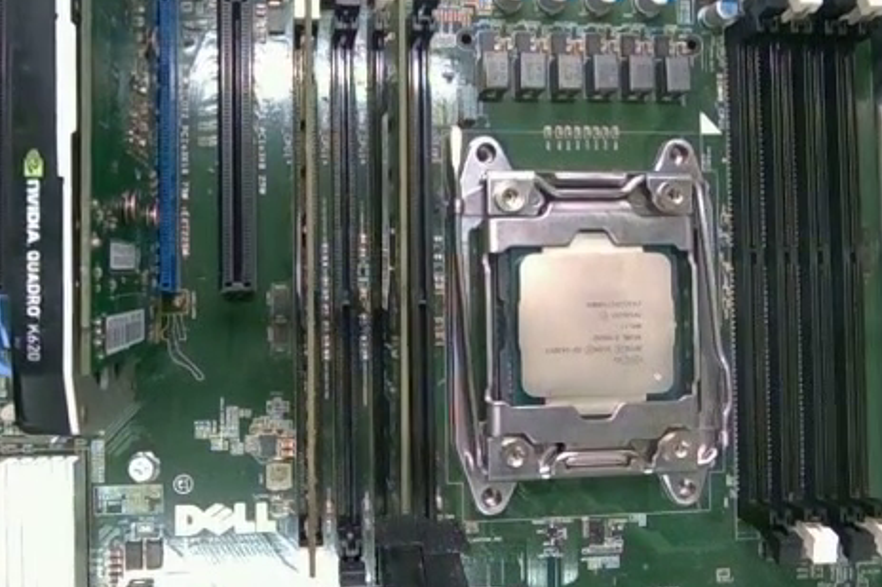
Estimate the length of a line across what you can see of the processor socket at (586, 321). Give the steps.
Physical span ~ 7.7 cm
Edge pixels: (447, 321), (721, 321)
Span in pixels = 721 - 447 = 274 px
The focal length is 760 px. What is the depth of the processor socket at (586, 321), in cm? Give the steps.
Distance = focal length * physical span / span in pixels = 760 * 7.7 / 274 = 21.4 cm
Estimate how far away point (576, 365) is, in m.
0.202
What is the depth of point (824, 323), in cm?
21.4
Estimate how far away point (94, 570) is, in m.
0.196
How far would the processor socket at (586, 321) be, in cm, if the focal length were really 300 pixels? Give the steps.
Distance = focal length * physical span / span in pixels = 300 * 7.7 / 274 = 8.4 cm
